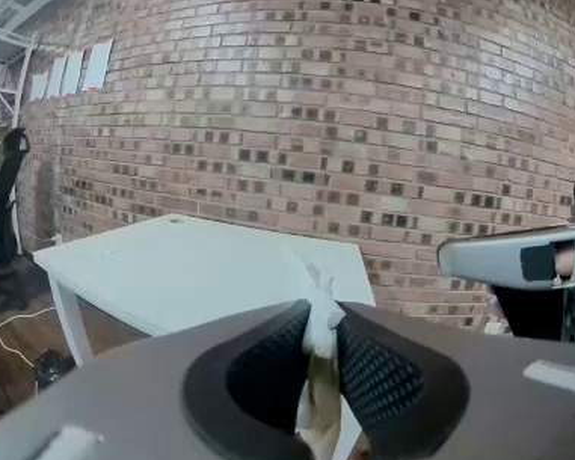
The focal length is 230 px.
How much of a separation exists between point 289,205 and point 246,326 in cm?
79.7

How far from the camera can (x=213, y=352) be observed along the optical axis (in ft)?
0.22

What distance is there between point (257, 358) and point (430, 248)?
0.92m

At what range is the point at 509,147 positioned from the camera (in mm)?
623

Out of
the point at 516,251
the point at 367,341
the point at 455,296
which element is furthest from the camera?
the point at 455,296

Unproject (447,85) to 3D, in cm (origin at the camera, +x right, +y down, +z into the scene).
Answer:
(60.6, -53.6, 62.4)

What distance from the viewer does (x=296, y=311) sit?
0.335 ft

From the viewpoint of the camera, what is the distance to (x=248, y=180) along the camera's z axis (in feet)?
2.89

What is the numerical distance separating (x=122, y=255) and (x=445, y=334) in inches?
26.44

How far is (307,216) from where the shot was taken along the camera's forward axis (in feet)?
2.85

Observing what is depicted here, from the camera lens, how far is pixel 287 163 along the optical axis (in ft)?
2.73

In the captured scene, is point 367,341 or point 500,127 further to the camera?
point 500,127

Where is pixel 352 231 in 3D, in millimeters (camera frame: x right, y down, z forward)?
(245, 10, 846)

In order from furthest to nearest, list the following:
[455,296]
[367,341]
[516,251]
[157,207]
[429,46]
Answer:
[157,207] → [455,296] → [429,46] → [516,251] → [367,341]

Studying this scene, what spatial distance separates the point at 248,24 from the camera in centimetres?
71.7

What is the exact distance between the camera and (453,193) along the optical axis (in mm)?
727

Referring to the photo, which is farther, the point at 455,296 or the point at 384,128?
the point at 455,296

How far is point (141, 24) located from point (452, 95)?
154.8 centimetres

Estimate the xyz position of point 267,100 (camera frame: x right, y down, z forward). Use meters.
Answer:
(-0.086, -0.495, 0.786)

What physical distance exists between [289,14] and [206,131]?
23.85 inches

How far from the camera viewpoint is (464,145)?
67.1 centimetres

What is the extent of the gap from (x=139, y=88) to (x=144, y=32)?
32.4 centimetres

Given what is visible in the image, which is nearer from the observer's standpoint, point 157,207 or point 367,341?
point 367,341
